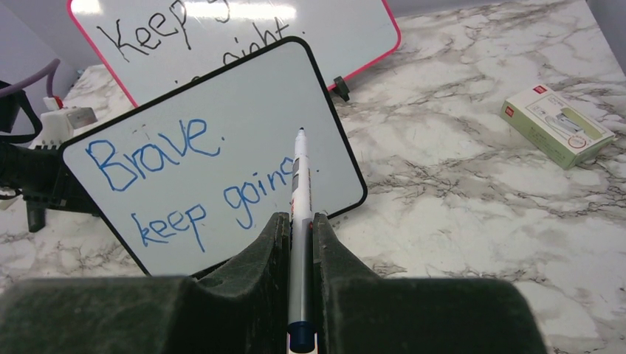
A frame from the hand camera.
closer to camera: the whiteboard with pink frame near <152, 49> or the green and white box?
The green and white box.
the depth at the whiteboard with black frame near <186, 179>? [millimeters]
365 millimeters.
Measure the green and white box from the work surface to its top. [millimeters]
35 millimeters.
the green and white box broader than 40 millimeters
Yes.
